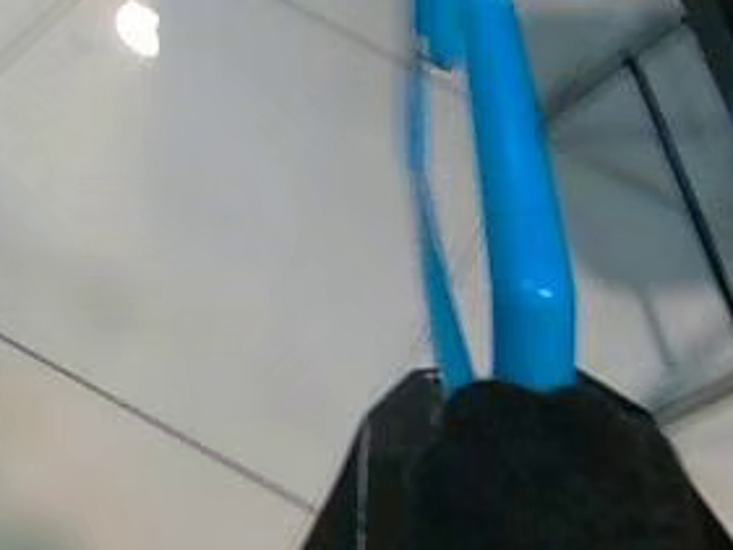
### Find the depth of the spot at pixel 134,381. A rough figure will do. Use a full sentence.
The spot at pixel 134,381 appears at a camera distance of 39 in.

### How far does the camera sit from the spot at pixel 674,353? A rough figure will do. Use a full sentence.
The spot at pixel 674,353 has a depth from the camera of 44 in.

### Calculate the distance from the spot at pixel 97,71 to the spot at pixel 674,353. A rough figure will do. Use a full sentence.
The spot at pixel 97,71 and the spot at pixel 674,353 are 28 in apart.

